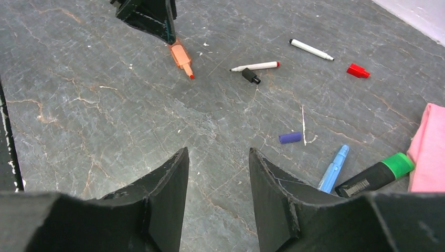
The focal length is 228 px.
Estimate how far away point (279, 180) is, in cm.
9.3
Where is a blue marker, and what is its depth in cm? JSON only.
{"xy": [334, 168], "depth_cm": 28.9}
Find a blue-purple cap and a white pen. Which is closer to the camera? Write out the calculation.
Blue-purple cap: pixel (290, 137), depth ≈ 32.4 cm
White pen: pixel (256, 66), depth ≈ 38.6 cm
Comparison: 32.4 < 38.6
Answer: blue-purple cap
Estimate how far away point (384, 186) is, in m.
0.296
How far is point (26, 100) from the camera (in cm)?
38.2
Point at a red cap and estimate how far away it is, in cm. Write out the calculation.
Pixel: (358, 71)
Edge pixels: (349, 67), (368, 77)
Size in pixels = √((368 - 349)² + (77 - 67)²) = 21 px
Physical size ≈ 3.5 cm
Depth = focal length · physical size / size in pixels = 228 · 3.5 / 21 = 38.0 cm
